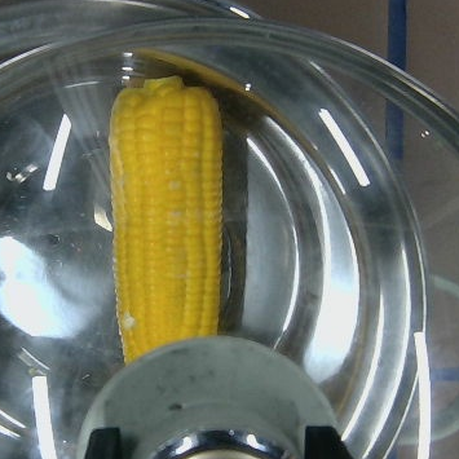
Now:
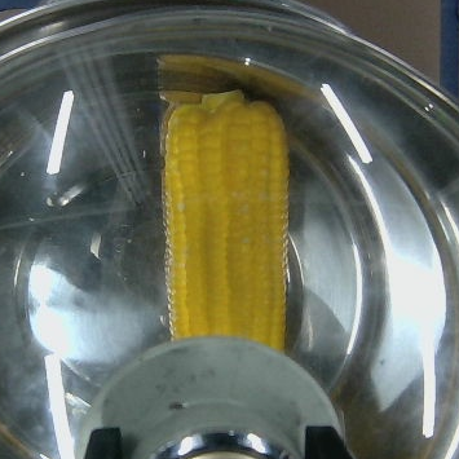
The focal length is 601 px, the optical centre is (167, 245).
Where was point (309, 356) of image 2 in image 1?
[249, 331]
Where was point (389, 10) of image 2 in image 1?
[340, 4]
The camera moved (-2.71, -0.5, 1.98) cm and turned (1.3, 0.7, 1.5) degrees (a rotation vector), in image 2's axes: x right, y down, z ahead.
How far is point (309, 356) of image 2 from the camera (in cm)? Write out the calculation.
Match in image 1: (249, 331)
Lens distortion: small
Corrected for the turn = (249, 331) rotated by (-1.3, -0.7, -1.5) degrees = (244, 343)
Shift in x = 244 - 309 = -65 px
Pixels from centre = 244 - 167 = 77 px
Depth = (focal length · move right - pixels from centre · move ahead) / shift = (601 · (-2.71) - 77 · 1.98) / (-65) = (-1628.71 - 152.46) / (-65) = -1781.17 / (-65) = 27.4 cm
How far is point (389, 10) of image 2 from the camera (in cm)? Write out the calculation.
Match in image 1: (340, 4)
Lens distortion: small
Corrected for the turn = (340, 4) rotated by (-1.3, -0.7, -1.5) degrees = (324, 16)
Shift in x = 324 - 389 = -65 px
Pixels from centre = 324 - 167 = 157 px
Depth = (focal length · move right - pixels from centre · move ahead) / shift = (601 · (-2.71) - 157 · 1.98) / (-65) = (-1628.71 - 310.86) / (-65) = -1939.57 / (-65) = 29.8 cm
